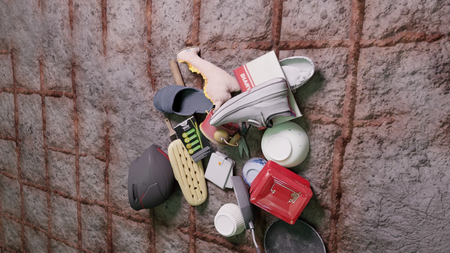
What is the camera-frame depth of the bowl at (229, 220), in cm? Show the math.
Edge pixels: (228, 203), (228, 236)
Actual span across the line of sight ≈ 11.9 cm
Span in the image = 236 − 203 = 33 px
Focal length ≈ 320 px
Depth = focal length × actual span / span in the image = 320 × 11.9 / 33 = 115.4 cm
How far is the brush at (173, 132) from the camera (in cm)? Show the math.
Edge pixels: (165, 117), (172, 144)
Actual span across the line of sight ≈ 10.6 cm
Span in the image = √((172 − 165)² + (144 − 117)²) = 28 px
Depth = focal length × actual span / span in the image = 320 × 10.6 / 28 = 121.1 cm
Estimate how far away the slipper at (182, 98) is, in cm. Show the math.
Edge pixels: (153, 97), (213, 105)
Actual span across the line of sight ≈ 21.4 cm
Span in the image = √((213 − 153)² + (105 − 97)²) = 61 px
Depth = focal length × actual span / span in the image = 320 × 21.4 / 61 = 112.3 cm
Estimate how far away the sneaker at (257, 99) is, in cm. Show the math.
Edge pixels: (210, 124), (288, 90)
Actual span across the line of sight ≈ 25.5 cm
Span in the image = √((288 − 210)² + (124 − 90)²) = 85 px
Depth = focal length × actual span / span in the image = 320 × 25.5 / 85 = 96.0 cm
